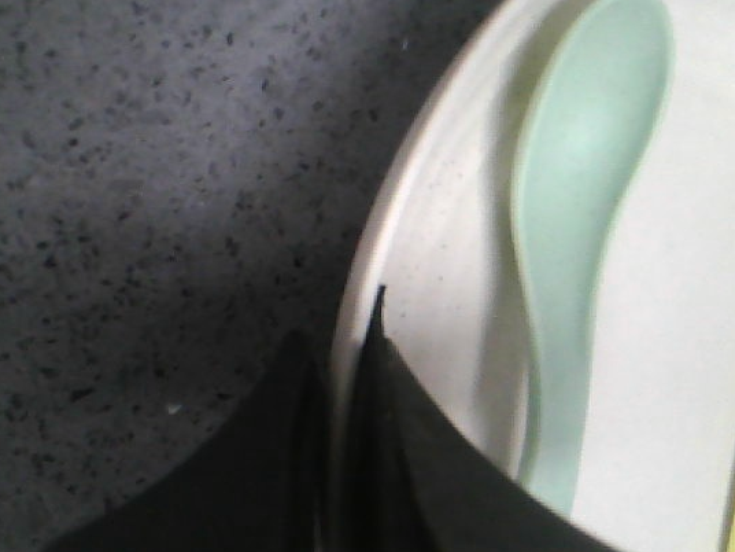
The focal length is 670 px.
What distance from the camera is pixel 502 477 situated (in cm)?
8.0

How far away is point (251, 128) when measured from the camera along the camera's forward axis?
14.5cm

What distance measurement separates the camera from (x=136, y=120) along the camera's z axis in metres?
0.135

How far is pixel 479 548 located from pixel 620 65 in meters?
0.139

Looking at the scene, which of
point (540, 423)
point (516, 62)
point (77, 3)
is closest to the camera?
point (77, 3)

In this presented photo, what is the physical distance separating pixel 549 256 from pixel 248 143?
3.11 inches

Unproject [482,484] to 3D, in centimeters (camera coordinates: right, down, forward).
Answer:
(1.3, 2.3, 7.8)

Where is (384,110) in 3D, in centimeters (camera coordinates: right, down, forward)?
(0.4, -4.0, 15.9)

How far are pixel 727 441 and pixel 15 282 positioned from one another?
0.205 metres

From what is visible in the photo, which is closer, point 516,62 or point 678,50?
point 516,62

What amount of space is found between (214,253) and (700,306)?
0.144m

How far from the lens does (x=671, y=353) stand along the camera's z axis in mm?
201

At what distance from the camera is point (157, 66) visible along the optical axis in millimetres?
135

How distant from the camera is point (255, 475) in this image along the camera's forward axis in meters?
0.076

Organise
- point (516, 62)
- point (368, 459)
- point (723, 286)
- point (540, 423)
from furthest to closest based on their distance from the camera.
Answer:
point (723, 286) > point (540, 423) > point (516, 62) > point (368, 459)

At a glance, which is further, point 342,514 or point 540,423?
point 540,423

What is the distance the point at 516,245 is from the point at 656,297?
0.188 feet

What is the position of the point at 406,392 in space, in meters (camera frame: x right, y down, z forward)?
(0.006, 0.017, 0.100)

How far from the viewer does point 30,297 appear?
12.9 cm

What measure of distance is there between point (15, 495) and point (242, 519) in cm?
8.6

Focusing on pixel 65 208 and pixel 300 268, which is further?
pixel 300 268

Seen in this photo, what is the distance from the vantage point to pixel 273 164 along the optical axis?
14.8 cm

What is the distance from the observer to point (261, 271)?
0.487 feet
